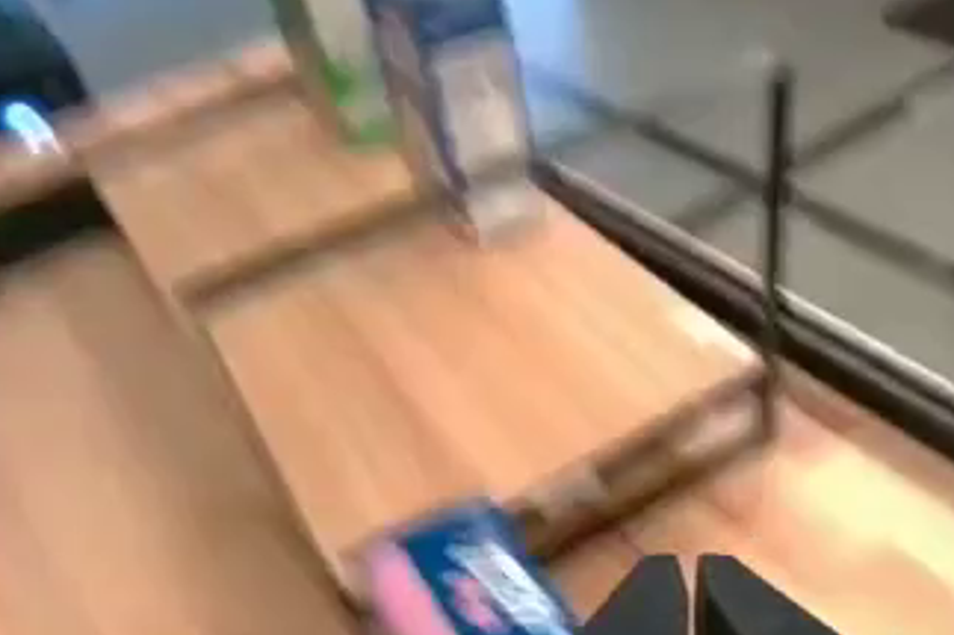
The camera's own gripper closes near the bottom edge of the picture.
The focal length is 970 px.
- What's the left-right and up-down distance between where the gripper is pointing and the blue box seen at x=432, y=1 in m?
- Left by 0.092 m, up by 0.088 m
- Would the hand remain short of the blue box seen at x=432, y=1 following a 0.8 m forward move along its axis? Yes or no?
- No
